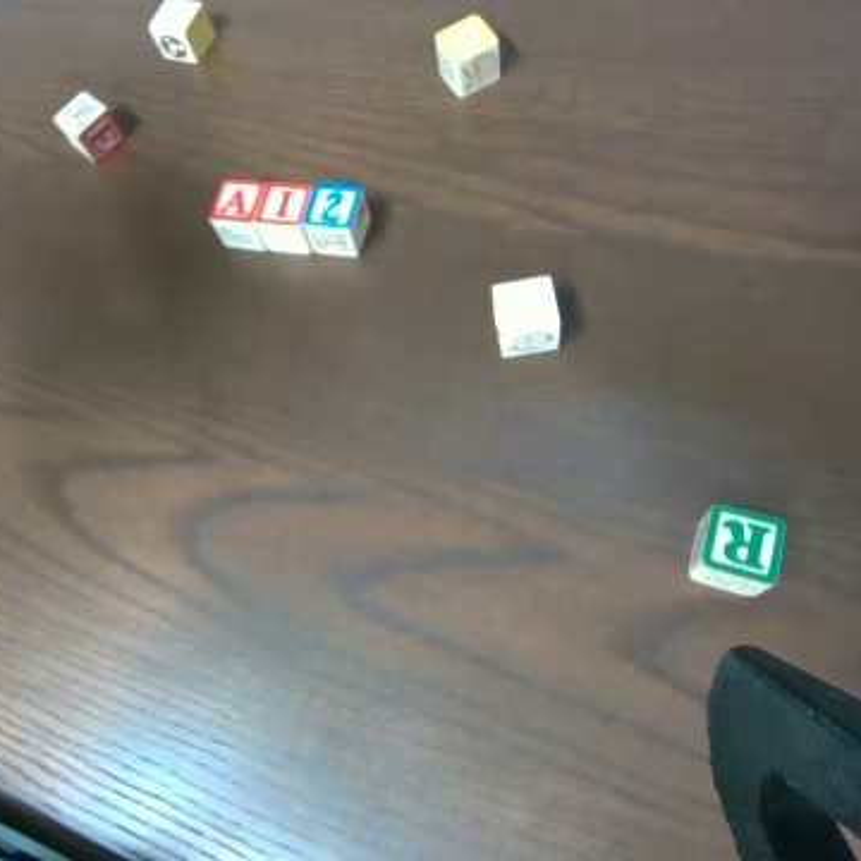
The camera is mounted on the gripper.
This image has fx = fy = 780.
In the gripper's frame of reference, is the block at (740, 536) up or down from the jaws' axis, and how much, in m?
Down 0.110 m
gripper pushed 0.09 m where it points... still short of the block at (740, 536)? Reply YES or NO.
YES
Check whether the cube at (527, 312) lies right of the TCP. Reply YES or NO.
YES
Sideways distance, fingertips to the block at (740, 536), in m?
Right 0.179 m
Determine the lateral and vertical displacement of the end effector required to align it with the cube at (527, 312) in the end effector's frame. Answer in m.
Right 0.103 m, then down 0.039 m
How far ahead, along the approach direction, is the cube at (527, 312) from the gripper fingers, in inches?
12.3 in
